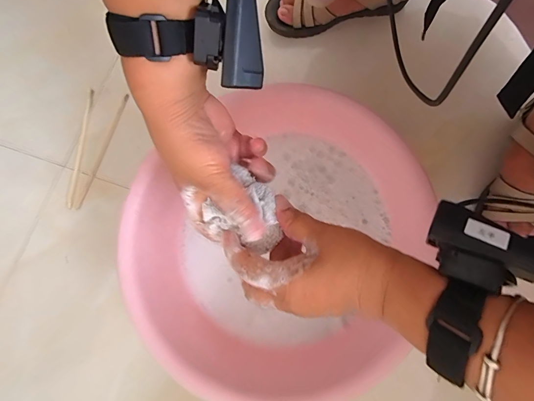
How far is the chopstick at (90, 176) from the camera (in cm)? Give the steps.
Edge pixels: (125, 95), (72, 208)
Actual size ≈ 19.5 cm
Apparent size = √((125 − 72)² + (208 − 95)²) = 125 px
Focal length ≈ 340 px
Distance = focal length × actual size ÷ apparent size = 340 × 19.5 ÷ 125 = 53.0 cm
